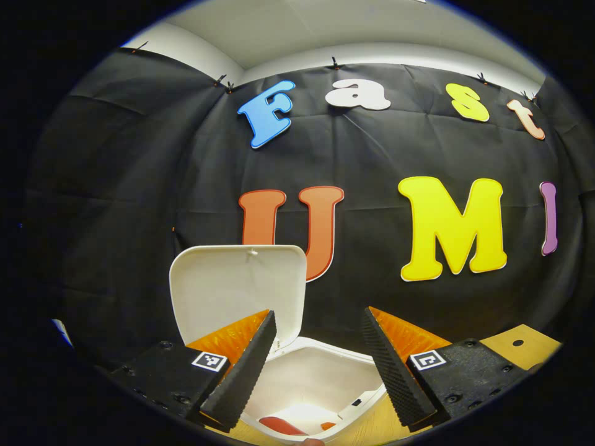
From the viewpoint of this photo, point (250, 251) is 21.0cm away.
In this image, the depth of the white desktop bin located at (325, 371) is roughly 23.6cm.
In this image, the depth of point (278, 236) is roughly 54.0cm.
